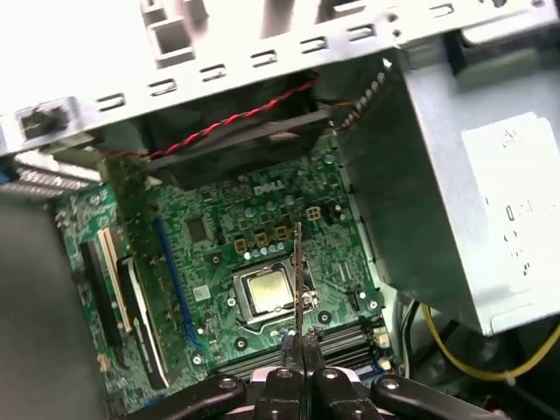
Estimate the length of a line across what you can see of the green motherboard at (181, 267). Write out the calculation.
Physical size ≈ 24.5 cm
Edge pixels: (80, 297), (354, 216)
Size in pixels = sqrt((354 - 80)^2 + (297 - 216)^2) = 286 px
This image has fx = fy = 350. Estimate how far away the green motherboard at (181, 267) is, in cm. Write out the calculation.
Depth = focal length * physical size / size in pixels = 350 * 24.5 / 286 = 30.0 cm
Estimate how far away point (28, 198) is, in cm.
26.4
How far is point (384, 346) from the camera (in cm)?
29.0
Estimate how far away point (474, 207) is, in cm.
16.2
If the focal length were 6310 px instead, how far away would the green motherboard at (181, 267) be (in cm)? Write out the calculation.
Depth = focal length * physical size / size in pixels = 6310 * 24.5 / 286 = 540.5 cm
